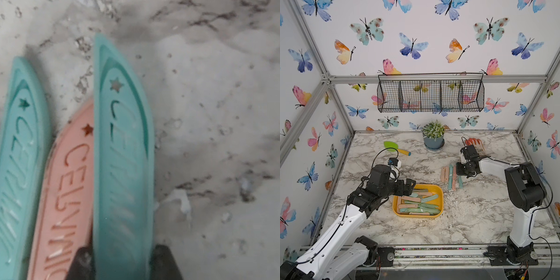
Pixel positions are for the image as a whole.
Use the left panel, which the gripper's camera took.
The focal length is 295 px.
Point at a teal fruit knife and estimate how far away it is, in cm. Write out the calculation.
Position in the image: (122, 177)
Endpoints: (94, 197), (154, 198)
Size in the image = √((154 - 94)² + (198 - 197)²) = 60 px
True size ≈ 1.8 cm
Depth = focal length · true size / size in the image = 295 · 1.8 / 60 = 8.8 cm
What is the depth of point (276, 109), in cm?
9.0
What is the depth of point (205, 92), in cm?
9.5
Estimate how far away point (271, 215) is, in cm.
9.1
